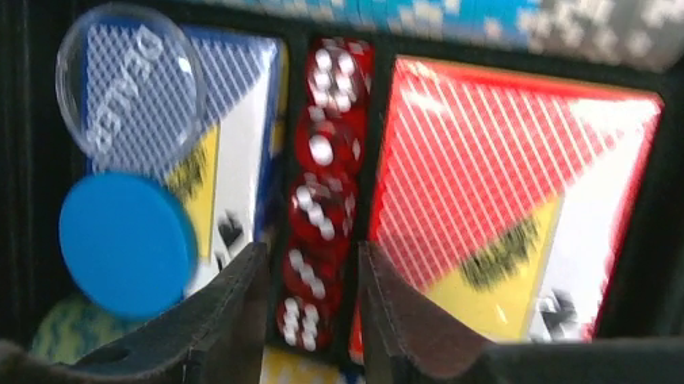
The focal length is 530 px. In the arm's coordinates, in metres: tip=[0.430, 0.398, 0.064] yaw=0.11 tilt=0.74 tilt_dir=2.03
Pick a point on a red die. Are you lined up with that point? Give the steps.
Red die: at (302, 319)
Spot straight below the gripper: (325, 243)
Gap right in the picture ~ -0.009 m
Gap up in the picture ~ -0.026 m
Picture right, in the arm's axes = (cos(yaw), sin(yaw)) = (cos(0.11), sin(0.11)) = (0.994, 0.110)
Picture up, in the arm's axes = (-sin(yaw), cos(yaw)) = (-0.110, 0.994)
Move = gap right * picture right + gap up * picture up = -0.009 * (0.994, 0.110) + (-0.026) * (-0.110, 0.994) = (-0.006, -0.027) m
Target = tip + move = (0.430, 0.398) + (-0.006, -0.027) = (0.424, 0.371) m
Distance to move = sqrt((-0.006)**2 + (-0.027)**2) = 0.028 m
Lined up (within 0.02 m)? 0.028 >= 0.02, so no
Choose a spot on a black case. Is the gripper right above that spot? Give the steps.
Black case: at (11, 22)
Spot straight below the gripper: (325, 243)
Gap right in the picture ~ -0.091 m
Gap up in the picture ~ 0.066 m
Picture right, in the arm's axes = (cos(yaw), sin(yaw)) = (cos(0.11), sin(0.11)) = (0.994, 0.110)
Picture up, in the arm's axes = (-sin(yaw), cos(yaw)) = (-0.110, 0.994)
Move = gap right * picture right + gap up * picture up = -0.091 * (0.994, 0.110) + 0.066 * (-0.110, 0.994) = (-0.098, 0.056) m
Target = tip + move = (0.430, 0.398) + (-0.098, 0.056) = (0.332, 0.454) m
Distance to move = sqrt((-0.098)**2 + 0.056**2) = 0.113 m
Lined up (within 0.02 m)? 0.113 >= 0.02, so no
